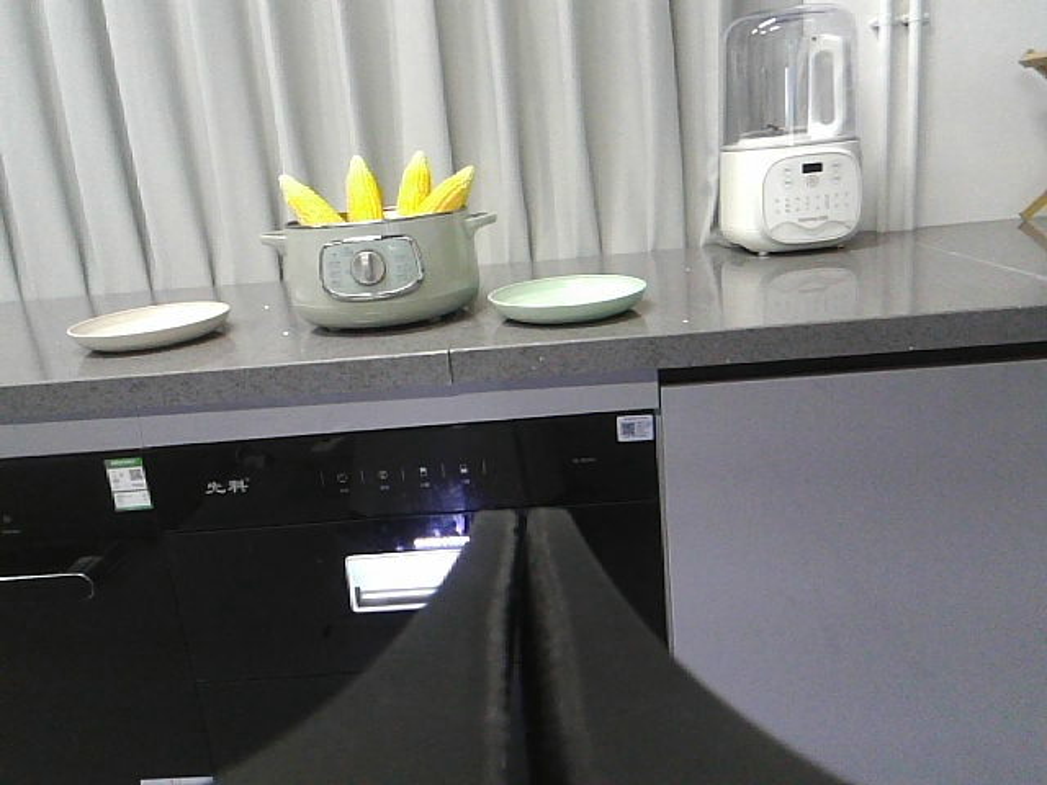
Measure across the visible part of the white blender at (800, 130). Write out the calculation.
Actual size ≈ 21.5 cm
Edge pixels: (723, 130), (856, 130)
Apparent size = 856 - 723 = 133 px
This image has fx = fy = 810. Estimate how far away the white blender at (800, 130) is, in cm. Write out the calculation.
Distance from the camera = focal length × actual size / apparent size = 810 × 21.5 / 133 = 130.9 cm
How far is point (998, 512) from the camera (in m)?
0.919
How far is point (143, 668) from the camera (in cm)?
101.5
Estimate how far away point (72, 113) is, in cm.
145.4
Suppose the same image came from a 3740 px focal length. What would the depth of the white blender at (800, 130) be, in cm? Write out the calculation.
Distance from the camera = focal length × actual size / apparent size = 3740 × 21.5 / 133 = 604.6 cm
